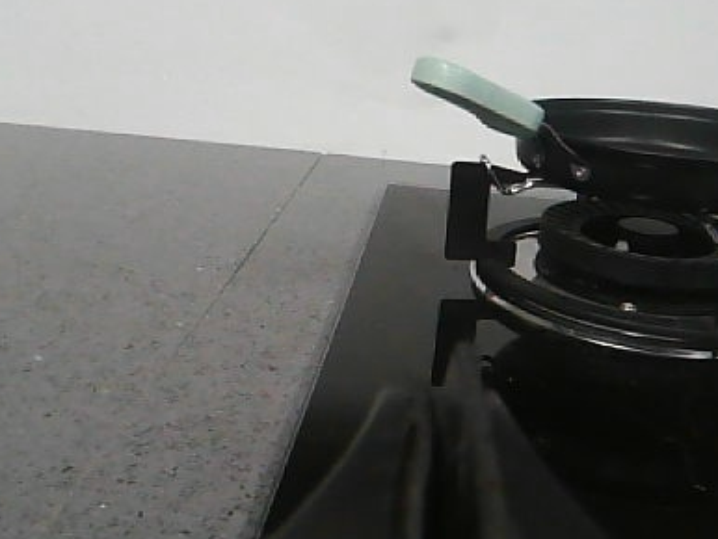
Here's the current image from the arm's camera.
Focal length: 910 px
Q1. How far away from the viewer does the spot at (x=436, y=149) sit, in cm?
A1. 73.7 cm

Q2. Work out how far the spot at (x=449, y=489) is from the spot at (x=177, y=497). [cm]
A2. 19.9 cm

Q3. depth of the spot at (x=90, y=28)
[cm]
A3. 73.7 cm

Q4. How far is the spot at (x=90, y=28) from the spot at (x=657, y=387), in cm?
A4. 55.3 cm

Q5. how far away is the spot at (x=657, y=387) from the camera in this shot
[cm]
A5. 36.2 cm

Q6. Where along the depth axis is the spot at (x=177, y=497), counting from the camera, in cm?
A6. 29.0 cm

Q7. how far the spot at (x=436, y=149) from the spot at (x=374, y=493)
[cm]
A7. 65.9 cm

